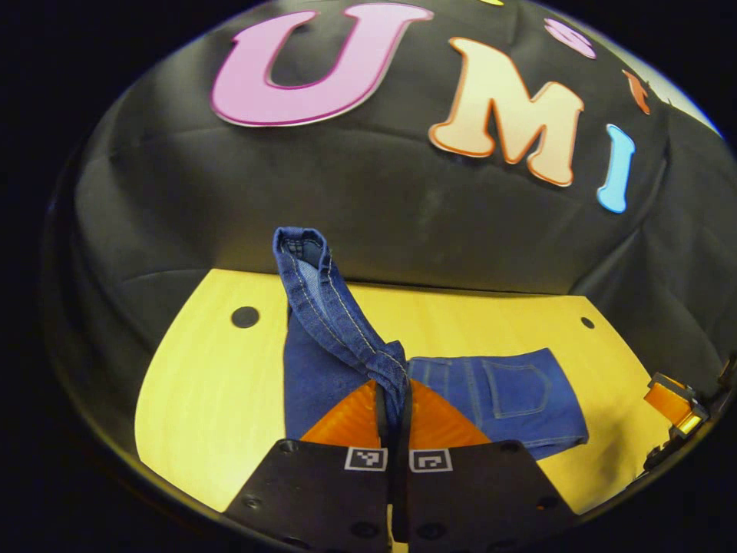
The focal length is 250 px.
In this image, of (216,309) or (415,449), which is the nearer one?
(415,449)

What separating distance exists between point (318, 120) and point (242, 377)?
0.429 m

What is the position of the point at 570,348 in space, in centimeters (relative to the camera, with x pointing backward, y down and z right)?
(-38.8, 18.3, 44.2)

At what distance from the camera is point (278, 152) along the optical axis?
0.322 metres

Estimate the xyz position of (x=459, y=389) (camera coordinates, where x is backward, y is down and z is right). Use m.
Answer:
(-0.294, 0.182, 0.123)

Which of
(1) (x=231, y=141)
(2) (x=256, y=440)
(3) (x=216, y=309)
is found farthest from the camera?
(3) (x=216, y=309)

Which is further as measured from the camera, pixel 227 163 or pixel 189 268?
pixel 189 268

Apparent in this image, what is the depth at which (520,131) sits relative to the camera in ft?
0.932

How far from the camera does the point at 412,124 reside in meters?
0.296

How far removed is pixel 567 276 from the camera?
1.700 feet

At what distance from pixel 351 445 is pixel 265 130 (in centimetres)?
42.5

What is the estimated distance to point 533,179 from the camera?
1.130ft

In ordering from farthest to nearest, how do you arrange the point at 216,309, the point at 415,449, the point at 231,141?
the point at 216,309, the point at 231,141, the point at 415,449

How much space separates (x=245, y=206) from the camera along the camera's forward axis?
382mm

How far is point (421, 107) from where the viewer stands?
27.4 centimetres

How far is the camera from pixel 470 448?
0.056m

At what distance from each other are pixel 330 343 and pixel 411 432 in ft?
0.239

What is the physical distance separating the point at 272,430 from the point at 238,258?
372 mm

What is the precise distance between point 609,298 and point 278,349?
0.989 metres

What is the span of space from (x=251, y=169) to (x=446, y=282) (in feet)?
1.503

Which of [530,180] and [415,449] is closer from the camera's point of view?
[415,449]

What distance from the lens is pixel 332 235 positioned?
43.2cm

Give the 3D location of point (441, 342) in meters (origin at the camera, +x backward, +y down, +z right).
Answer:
(-0.394, 0.130, 0.122)
